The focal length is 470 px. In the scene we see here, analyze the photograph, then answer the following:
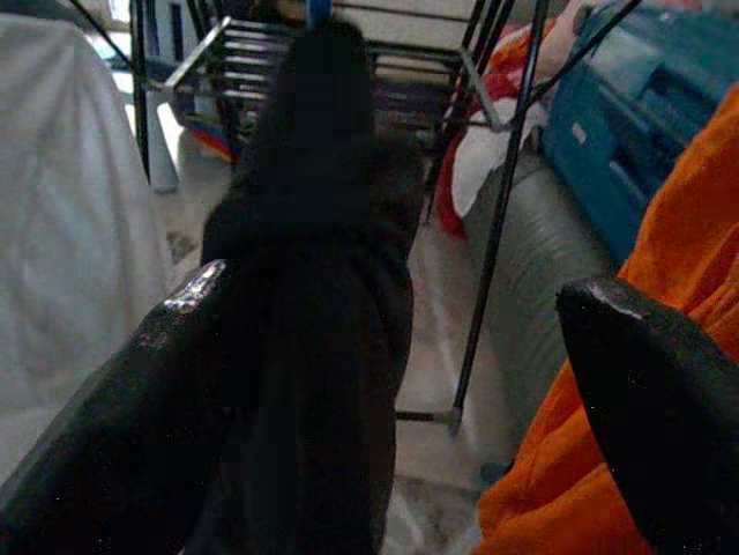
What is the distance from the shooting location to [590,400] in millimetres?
88

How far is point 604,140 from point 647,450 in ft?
2.174

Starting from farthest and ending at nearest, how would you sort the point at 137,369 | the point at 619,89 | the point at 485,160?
the point at 485,160, the point at 619,89, the point at 137,369

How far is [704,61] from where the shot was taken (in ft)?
1.672

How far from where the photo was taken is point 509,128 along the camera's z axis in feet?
2.227

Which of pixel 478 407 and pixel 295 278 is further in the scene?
pixel 478 407

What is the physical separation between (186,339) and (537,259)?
690mm

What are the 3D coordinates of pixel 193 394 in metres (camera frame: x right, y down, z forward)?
(-0.025, 0.017, 0.065)

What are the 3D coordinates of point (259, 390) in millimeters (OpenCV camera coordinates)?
(-21, 22, 87)

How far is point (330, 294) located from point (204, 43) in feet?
2.441

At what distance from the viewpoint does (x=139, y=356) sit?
0.206 feet

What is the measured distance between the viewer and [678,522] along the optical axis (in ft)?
0.223

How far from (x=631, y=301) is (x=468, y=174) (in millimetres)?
858

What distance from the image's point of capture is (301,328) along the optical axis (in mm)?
86

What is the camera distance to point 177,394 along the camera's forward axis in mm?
62

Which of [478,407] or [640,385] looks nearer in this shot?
[640,385]

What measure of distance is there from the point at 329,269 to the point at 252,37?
890mm

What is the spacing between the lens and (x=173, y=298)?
7.5 cm

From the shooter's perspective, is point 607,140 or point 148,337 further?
point 607,140

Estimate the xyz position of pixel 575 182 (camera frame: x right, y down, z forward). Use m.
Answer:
(0.304, -0.133, 0.696)

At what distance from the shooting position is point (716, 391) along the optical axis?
0.198 feet

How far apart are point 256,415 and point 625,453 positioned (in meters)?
0.067

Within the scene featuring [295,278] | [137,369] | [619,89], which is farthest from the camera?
[619,89]
